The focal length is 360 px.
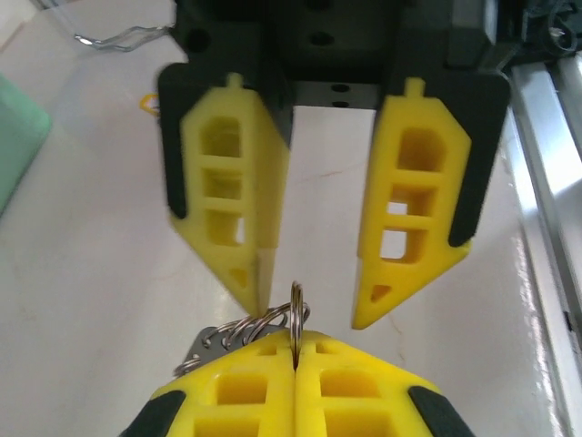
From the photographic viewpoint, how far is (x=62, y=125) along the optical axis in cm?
42.2

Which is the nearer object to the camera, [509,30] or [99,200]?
[509,30]

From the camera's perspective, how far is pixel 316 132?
29.7 centimetres

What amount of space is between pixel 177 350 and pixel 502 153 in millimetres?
252

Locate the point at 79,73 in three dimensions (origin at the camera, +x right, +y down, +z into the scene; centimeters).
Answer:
(-28.7, -19.6, 48.0)

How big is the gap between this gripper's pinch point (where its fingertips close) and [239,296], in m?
0.021

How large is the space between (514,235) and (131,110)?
1.256 ft

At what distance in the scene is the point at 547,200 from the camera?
0.215m

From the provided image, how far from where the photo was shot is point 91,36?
1.745 ft

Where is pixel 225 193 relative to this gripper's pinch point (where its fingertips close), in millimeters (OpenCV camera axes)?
(-20, -42, 5)

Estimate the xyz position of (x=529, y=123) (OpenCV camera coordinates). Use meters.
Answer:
(0.165, -0.066, 0.246)

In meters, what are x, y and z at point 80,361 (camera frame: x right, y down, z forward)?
(-0.147, 0.100, 0.247)

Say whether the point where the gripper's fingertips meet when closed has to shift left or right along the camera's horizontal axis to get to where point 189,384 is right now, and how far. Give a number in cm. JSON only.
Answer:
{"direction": "left", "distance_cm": 2.0}

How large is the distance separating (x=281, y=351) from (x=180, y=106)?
0.204ft

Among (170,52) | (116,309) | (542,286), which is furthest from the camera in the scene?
(170,52)

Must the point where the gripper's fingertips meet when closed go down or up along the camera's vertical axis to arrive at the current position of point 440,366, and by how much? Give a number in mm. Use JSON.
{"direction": "down", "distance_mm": 43}

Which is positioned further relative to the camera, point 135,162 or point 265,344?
point 135,162

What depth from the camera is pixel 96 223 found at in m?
0.315

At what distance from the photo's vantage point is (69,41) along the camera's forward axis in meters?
0.545

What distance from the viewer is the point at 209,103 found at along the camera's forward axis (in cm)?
8.5

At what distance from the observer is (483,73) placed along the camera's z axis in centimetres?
7.5

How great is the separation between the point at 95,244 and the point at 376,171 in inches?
11.40

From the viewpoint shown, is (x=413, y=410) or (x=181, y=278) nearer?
(x=413, y=410)

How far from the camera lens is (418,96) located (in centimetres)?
7.8

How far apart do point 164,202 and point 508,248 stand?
257mm

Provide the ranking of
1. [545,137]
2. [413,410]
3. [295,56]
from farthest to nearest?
[545,137], [295,56], [413,410]

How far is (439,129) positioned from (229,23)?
2.16 inches
